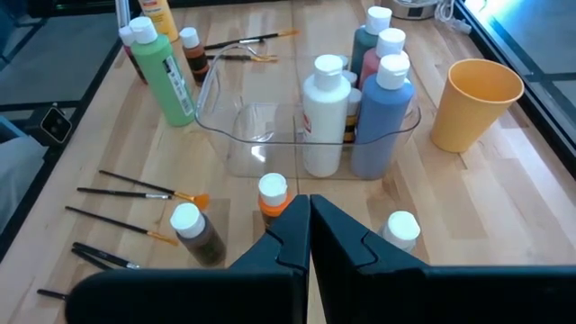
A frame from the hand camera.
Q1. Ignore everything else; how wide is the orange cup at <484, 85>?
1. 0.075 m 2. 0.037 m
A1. 1.

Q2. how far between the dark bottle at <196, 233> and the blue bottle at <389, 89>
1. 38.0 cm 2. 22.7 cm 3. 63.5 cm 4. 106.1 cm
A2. 2.

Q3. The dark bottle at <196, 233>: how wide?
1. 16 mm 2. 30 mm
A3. 2.

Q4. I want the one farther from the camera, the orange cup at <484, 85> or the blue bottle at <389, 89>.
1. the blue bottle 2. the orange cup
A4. 2.

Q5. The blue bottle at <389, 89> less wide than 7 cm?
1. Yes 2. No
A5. 1.

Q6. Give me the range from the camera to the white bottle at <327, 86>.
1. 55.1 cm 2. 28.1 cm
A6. 2.

